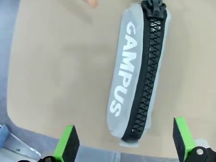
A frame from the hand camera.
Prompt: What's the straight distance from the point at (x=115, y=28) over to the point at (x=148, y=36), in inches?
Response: Approx. 4 inches

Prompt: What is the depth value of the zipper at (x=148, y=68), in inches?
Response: Approx. 8 inches

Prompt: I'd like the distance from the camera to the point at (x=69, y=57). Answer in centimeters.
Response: Approx. 30 centimeters

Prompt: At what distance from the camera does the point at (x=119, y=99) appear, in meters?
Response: Approx. 0.27 meters

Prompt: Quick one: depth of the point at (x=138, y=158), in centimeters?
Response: Approx. 132 centimeters

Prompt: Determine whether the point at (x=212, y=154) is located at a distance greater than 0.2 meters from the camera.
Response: No

